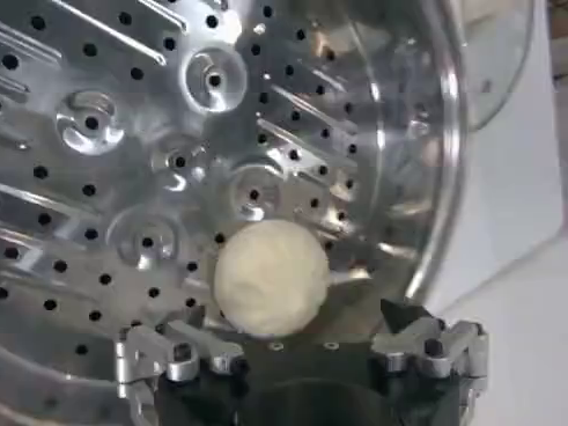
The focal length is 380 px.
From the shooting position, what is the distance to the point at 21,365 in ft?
0.673

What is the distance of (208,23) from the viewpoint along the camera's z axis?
0.215 meters

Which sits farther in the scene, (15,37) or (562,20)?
(562,20)

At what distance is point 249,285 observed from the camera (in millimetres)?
213

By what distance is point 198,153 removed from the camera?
0.225 m

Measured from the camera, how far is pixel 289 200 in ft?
0.830

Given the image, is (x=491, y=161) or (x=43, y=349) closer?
(x=43, y=349)

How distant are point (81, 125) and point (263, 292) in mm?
133

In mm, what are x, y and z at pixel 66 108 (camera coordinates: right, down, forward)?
(-114, -55, 194)

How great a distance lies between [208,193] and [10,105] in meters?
0.110

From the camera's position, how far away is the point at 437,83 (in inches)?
8.03

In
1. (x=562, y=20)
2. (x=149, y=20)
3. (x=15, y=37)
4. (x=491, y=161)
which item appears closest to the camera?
(x=15, y=37)

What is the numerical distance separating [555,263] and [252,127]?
1.831 feet

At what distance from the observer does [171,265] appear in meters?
0.230

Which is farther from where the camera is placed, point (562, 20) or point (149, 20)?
point (562, 20)

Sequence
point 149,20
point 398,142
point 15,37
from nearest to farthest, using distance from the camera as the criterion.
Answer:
point 15,37 → point 149,20 → point 398,142

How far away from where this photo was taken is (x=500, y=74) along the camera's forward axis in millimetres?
507

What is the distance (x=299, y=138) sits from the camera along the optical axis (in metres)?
0.249

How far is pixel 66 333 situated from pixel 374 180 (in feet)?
0.723

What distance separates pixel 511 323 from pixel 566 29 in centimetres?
100.4

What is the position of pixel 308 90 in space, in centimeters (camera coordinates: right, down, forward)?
(1.6, -7.9, 24.6)

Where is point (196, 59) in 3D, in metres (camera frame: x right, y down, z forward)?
(-0.050, -0.088, 0.215)

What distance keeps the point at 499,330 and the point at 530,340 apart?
37 mm
